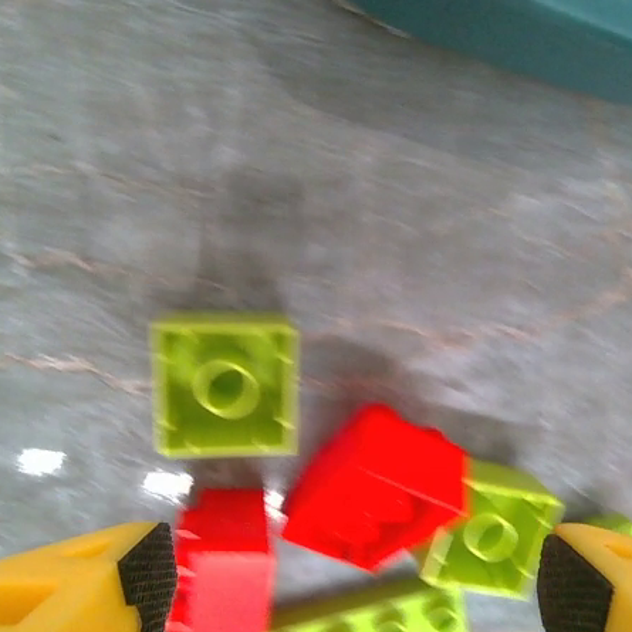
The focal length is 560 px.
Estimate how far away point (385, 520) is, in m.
0.149
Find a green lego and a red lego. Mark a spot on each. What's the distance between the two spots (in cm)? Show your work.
Green lego: at (225, 368), depth: about 13.3 cm
Red lego: at (377, 490), depth: about 13.8 cm
Gap in the image plane: about 4.8 cm
Depth gap = 13.8 - 13.3 = 0.5 cm
Straight-line distance = sqrt(gap in the image plane^2 + depth gap^2) = sqrt(4.8^2 + 0.5^2) = 4.8 cm
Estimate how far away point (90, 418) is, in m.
0.150
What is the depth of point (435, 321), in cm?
16.1
